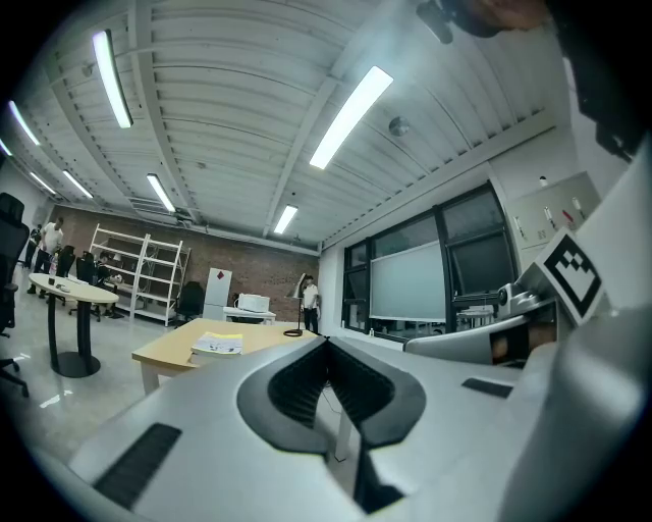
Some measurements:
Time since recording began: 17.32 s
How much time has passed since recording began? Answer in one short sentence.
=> 17.32 s have passed since recording began.
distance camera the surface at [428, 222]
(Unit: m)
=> about 2.35 metres
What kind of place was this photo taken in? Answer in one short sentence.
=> It was taken indoors, in a large office or workshop space.
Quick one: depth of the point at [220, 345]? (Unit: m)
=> about 0.53 metres
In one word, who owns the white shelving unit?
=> Unknown
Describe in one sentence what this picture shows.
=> A wide fisheye view past a grey gripper with black jaws shows a large workshop-like room with tables, white shelving, dark-framed windows, a few people and long ceiling lights.
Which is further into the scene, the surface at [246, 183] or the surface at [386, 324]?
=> the surface at [386, 324]
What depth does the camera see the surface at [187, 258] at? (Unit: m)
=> about 3.32 metres
